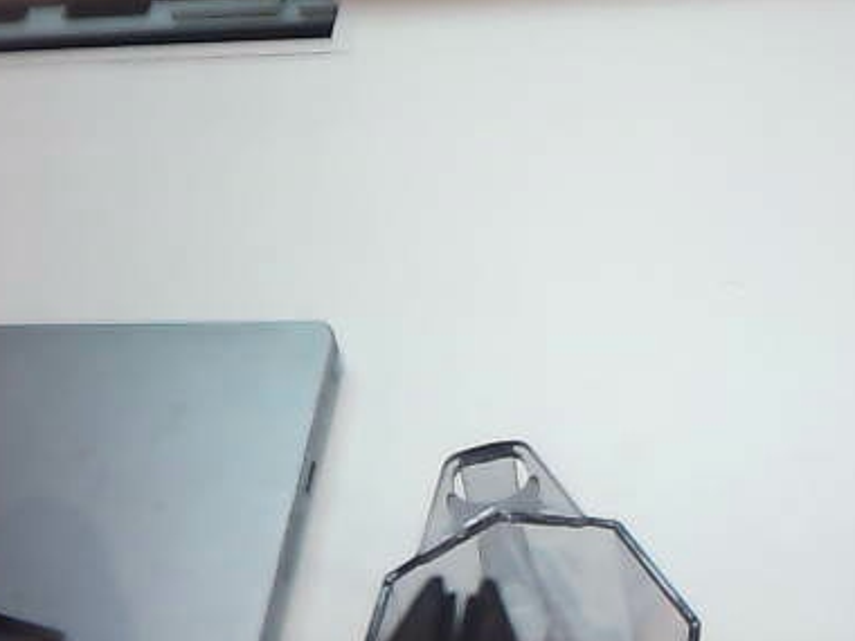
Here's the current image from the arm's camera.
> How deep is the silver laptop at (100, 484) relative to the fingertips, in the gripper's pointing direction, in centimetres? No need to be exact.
20 centimetres.
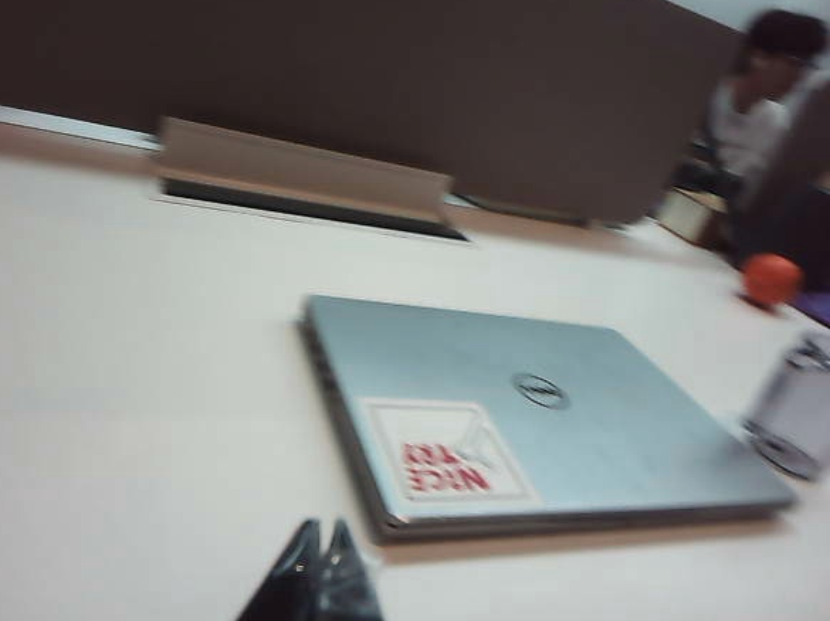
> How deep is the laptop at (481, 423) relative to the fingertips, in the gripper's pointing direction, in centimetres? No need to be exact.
26 centimetres.
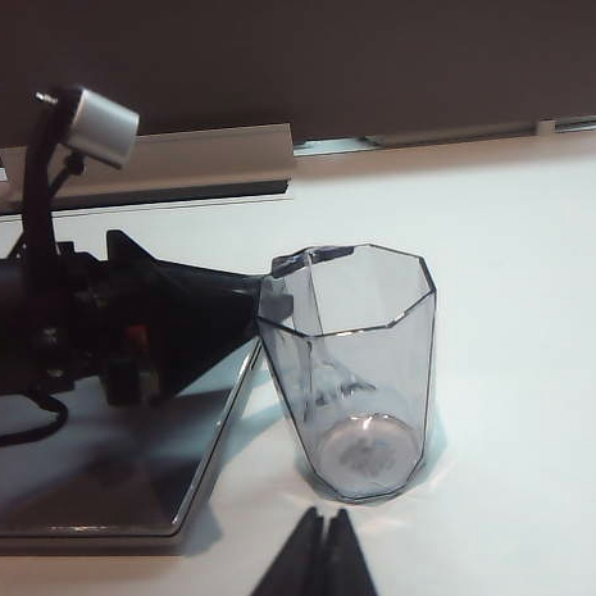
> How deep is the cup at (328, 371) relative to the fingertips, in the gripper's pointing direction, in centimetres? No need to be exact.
13 centimetres.
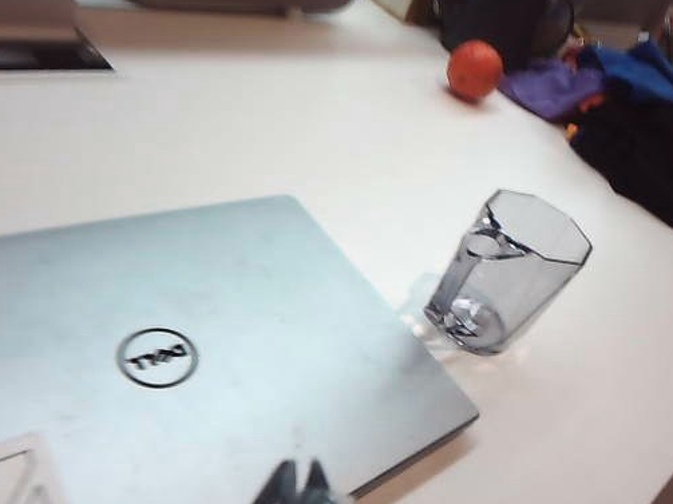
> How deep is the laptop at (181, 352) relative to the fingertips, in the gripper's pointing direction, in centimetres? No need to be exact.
20 centimetres.
